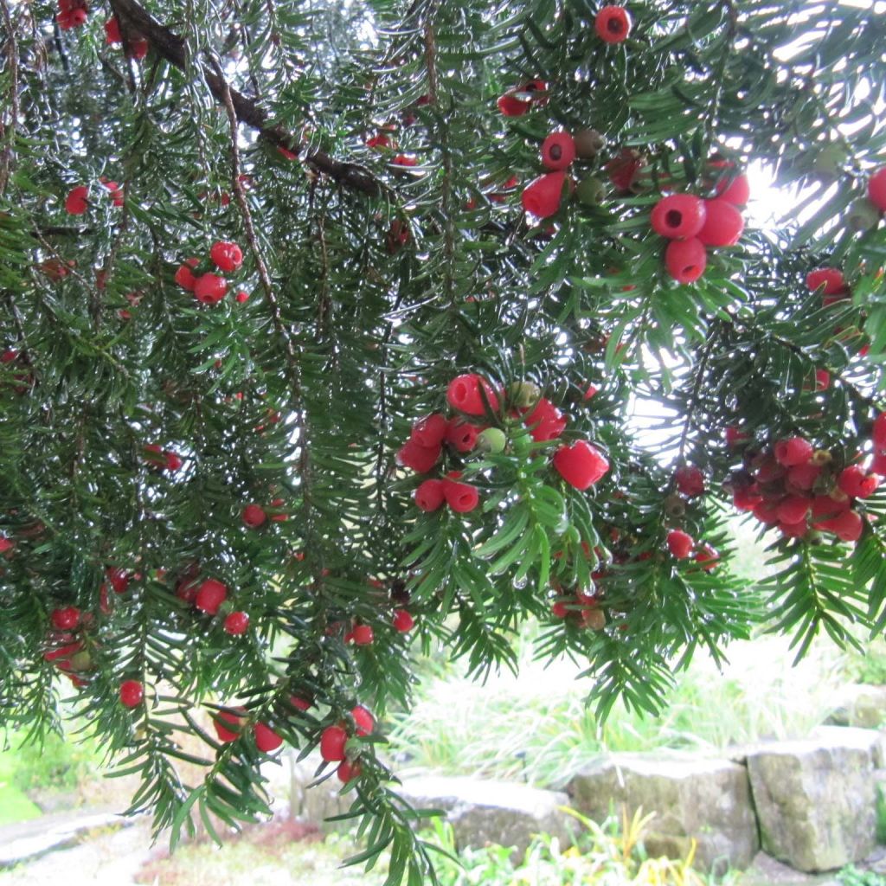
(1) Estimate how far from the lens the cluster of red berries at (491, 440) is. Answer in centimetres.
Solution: approximately 22.3 centimetres
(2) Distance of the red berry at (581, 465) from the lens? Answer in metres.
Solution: approximately 0.240 metres
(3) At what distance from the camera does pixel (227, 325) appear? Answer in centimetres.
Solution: approximately 28.4 centimetres
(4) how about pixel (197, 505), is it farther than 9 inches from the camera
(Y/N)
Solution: Y
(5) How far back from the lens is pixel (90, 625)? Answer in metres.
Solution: approximately 0.351 metres
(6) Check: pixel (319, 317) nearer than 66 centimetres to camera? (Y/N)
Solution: Y
